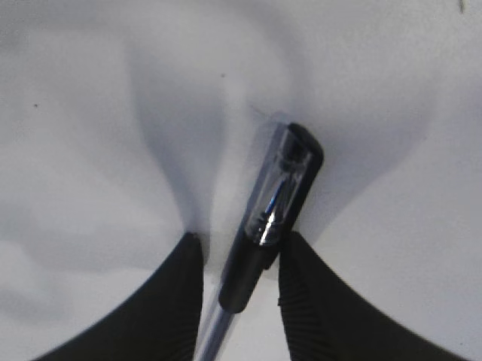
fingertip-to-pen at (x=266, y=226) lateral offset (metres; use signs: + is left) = -0.008
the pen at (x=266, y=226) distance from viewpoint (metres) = 0.109
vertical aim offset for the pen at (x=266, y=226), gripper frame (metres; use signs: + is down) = -0.012
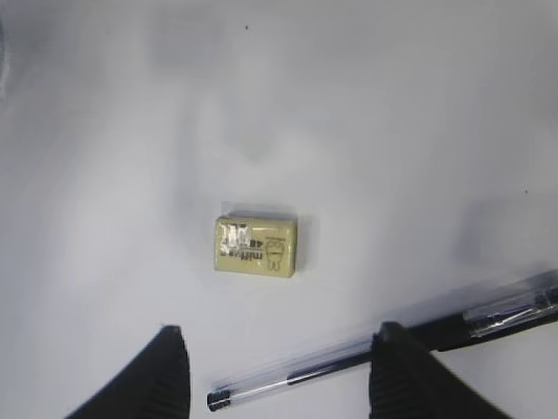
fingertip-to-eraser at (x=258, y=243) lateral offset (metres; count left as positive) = 0.005
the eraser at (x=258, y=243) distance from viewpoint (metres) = 0.207
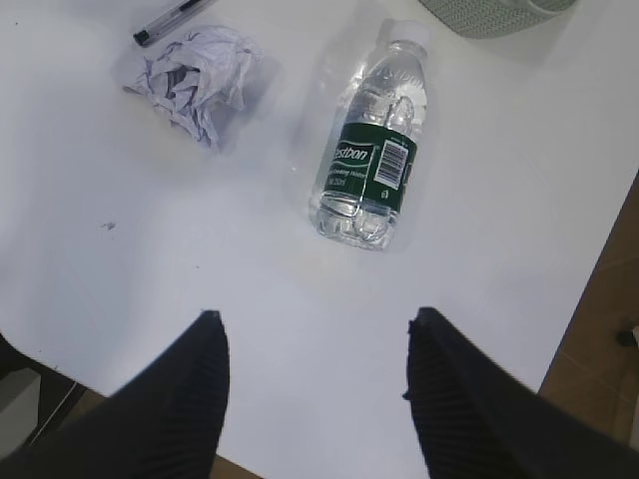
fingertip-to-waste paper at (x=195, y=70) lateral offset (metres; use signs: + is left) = 0.073
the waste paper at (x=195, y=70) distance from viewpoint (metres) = 0.317
